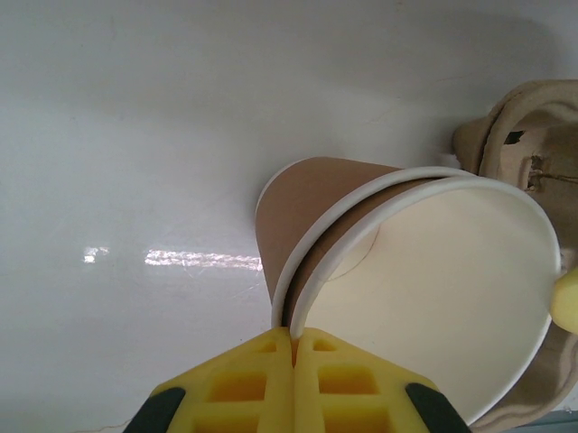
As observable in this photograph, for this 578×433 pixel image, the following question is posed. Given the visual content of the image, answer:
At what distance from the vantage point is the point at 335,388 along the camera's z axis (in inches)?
2.84

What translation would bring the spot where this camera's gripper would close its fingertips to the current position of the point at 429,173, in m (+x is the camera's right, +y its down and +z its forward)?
(0.036, -0.046, 0.000)

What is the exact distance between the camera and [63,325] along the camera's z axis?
0.182m

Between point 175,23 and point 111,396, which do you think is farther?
point 111,396

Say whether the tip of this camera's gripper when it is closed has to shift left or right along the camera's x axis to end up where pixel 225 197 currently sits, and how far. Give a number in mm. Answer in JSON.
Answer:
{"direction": "left", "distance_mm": 35}

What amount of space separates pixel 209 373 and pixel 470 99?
0.204 m

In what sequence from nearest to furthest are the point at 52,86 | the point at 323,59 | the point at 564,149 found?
the point at 52,86 → the point at 323,59 → the point at 564,149

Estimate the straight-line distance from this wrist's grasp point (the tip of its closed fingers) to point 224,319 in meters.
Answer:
0.121

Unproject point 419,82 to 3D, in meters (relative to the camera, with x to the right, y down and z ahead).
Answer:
(0.070, -0.072, 0.191)

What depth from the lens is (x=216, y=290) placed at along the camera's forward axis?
19.8 centimetres

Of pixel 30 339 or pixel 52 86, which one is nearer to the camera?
pixel 52 86

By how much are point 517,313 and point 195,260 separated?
0.145 meters

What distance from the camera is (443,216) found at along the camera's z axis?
0.128 m

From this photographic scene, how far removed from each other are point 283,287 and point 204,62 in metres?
0.119

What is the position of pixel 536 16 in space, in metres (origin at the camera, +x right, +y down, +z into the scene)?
(0.138, -0.111, 0.196)

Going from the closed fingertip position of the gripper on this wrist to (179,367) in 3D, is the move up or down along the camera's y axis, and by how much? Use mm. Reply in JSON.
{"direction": "down", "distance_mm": 54}

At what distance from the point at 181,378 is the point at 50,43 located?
0.149 meters

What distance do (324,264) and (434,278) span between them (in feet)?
0.256

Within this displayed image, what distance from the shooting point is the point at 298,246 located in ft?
0.289

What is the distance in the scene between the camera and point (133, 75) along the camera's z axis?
15.5 centimetres

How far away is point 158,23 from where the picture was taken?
15.2cm

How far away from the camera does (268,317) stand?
8.51 inches

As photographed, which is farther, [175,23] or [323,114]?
[323,114]

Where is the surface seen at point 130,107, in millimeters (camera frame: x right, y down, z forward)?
(-72, -49, 159)

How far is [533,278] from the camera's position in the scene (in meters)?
0.110

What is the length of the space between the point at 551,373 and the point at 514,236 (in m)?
0.189

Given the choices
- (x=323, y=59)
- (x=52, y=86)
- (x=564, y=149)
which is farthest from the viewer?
(x=564, y=149)
